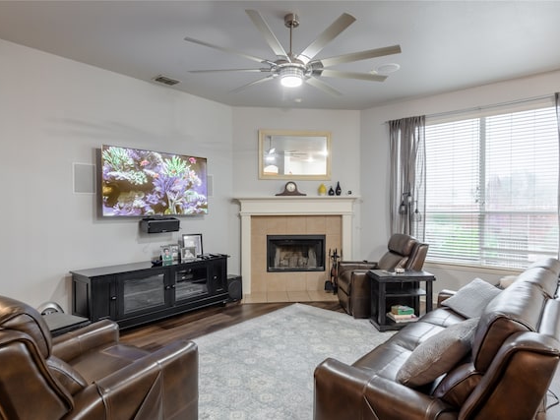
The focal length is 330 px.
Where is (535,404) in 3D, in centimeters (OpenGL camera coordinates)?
(81, -61, -102)

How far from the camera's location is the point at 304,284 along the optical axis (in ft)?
17.6

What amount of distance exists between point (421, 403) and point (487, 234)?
376 cm

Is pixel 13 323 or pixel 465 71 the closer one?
pixel 13 323

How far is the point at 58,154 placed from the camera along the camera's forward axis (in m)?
3.57

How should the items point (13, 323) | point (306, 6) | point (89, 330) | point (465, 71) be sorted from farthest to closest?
point (465, 71) → point (306, 6) → point (89, 330) → point (13, 323)

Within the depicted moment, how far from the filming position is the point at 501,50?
3251 mm

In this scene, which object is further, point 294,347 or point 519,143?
point 519,143

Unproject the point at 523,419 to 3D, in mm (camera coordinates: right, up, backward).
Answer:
(781, -674, -1042)

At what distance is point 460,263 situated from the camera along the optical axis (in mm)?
4511

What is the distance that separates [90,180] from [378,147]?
4.04 meters

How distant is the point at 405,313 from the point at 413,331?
1.35 metres

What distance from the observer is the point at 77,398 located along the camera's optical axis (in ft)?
4.44

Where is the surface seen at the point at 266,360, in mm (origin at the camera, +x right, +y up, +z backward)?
(-116, -1284, -2846)

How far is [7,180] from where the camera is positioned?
3.23m

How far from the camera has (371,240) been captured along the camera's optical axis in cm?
538

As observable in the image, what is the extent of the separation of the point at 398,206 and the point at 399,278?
1.72 metres

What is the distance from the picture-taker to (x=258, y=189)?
5.41 meters

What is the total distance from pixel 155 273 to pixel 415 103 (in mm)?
4283

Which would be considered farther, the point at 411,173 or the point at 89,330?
the point at 411,173

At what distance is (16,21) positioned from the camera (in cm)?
287

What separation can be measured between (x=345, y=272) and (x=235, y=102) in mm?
3021

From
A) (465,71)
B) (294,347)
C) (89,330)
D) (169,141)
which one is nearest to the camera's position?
(89,330)
